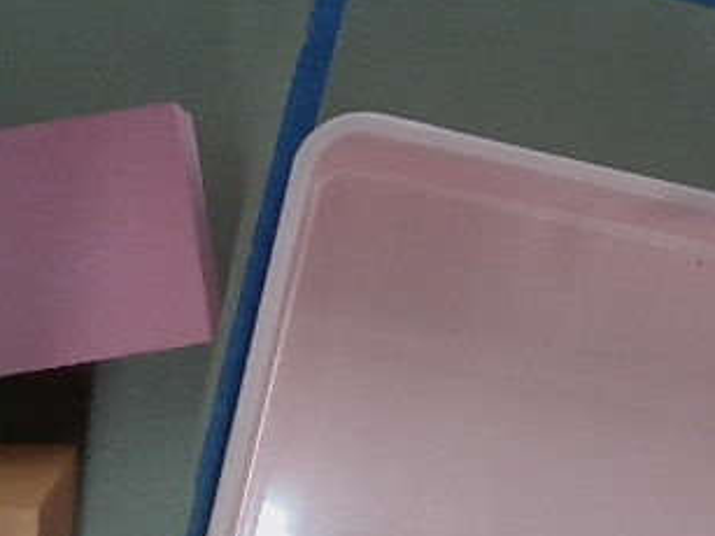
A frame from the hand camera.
### Depth of the spot at (266, 245) from the viewer?
(A) 18.9 centimeters
(B) 32.6 centimeters
B

### For the log: distance between the spot at (220, 532) and the spot at (266, 245)?
(A) 11.7 centimeters
(B) 2.5 centimeters
(C) 7.0 centimeters
(D) 4.2 centimeters
A

### Length of the straight line joining the spot at (5, 408) and the spot at (324, 71)?
(A) 30.4 centimeters
(B) 65.4 centimeters
(C) 14.1 centimeters
C

### between the spot at (94, 350) and the spot at (220, 532) which is further from camera
(A) the spot at (94, 350)
(B) the spot at (220, 532)
A

